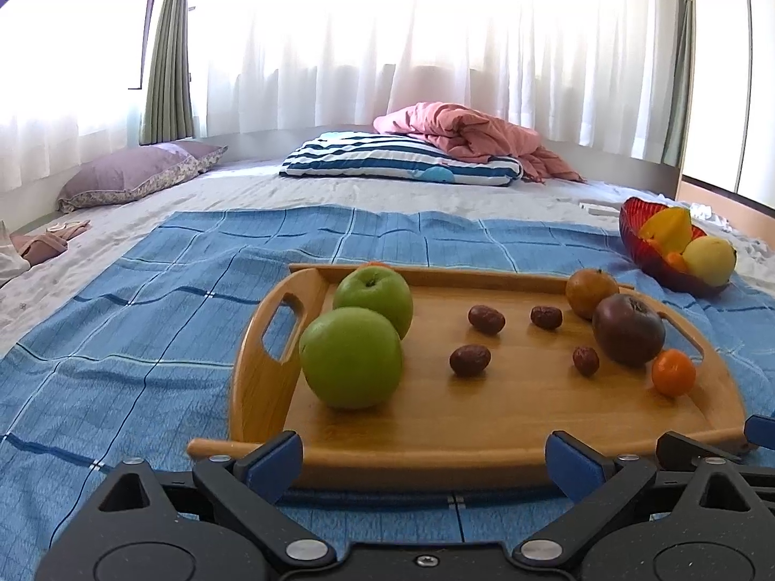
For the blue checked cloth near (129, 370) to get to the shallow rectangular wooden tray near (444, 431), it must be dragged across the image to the right.
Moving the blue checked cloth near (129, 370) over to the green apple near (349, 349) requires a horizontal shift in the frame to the right.
